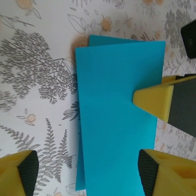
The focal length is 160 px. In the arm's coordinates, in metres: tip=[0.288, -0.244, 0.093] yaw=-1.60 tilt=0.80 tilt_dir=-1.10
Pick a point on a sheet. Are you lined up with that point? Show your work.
Sheet: pixel (116, 118)
Where the gripper would land if it went straight down: (32, 128)
Offset right in the picture ~ 0.078 m
Offset up in the picture ~ 0.003 m
Picture right, in the arm's axes = (cos(yaw), sin(yaw)) = (cos(-1.60), sin(-1.60)) = (-0.029, -1.000)
Picture up, in the arm's axes = (-sin(yaw), cos(yaw)) = (1.000, -0.029)
Move = offset right * picture right + offset up * picture up = 0.078 * (-0.029, -1.000) + 0.003 * (1.000, -0.029) = (0.001, -0.078) m
New position = tip + move = (0.288, -0.244) + (0.001, -0.078) = (0.289, -0.322) m
Distance to move = sqrt(0.001**2 + (-0.078)**2) = 0.078 m
Lined up (within 0.02 m)? 0.078 >= 0.02, so no
